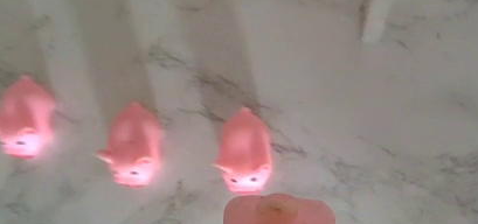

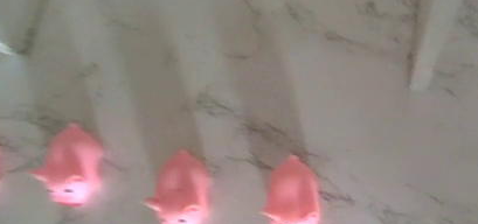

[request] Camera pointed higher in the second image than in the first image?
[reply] yes
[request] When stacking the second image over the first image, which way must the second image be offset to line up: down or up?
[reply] up
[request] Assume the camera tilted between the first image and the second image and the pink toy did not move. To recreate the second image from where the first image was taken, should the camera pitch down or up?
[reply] up
